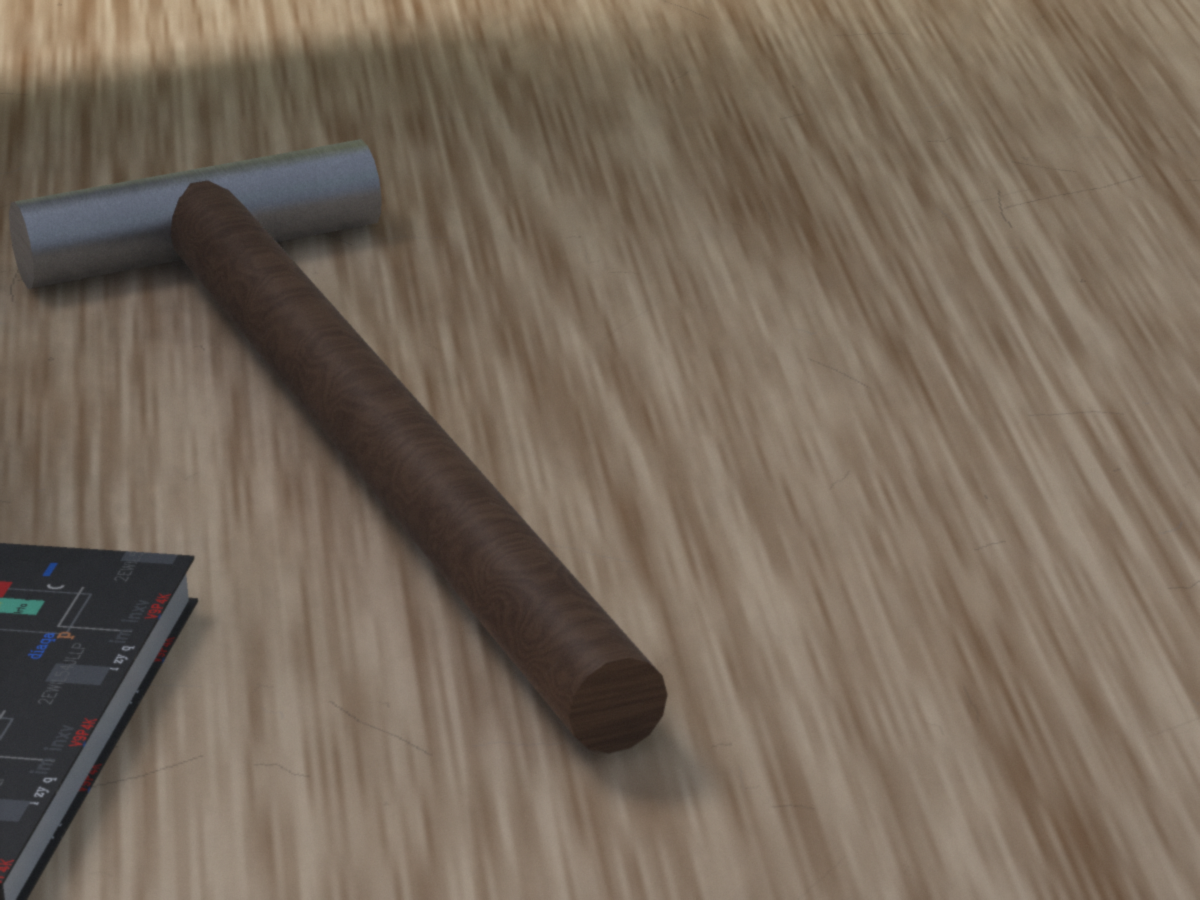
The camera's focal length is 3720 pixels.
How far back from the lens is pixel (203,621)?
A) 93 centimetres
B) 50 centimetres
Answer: A) 93 centimetres
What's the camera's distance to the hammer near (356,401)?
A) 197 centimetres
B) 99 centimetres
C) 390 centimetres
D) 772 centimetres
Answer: B) 99 centimetres
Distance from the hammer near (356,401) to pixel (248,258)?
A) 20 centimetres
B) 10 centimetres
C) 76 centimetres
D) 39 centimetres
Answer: B) 10 centimetres
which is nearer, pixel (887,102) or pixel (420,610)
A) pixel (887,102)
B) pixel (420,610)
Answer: B) pixel (420,610)
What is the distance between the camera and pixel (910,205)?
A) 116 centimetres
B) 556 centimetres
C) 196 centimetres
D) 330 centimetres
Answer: A) 116 centimetres
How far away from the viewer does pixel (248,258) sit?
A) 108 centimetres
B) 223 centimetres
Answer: A) 108 centimetres
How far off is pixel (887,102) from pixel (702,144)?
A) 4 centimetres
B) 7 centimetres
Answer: B) 7 centimetres
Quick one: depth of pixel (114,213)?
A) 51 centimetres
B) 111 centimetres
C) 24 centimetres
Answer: B) 111 centimetres
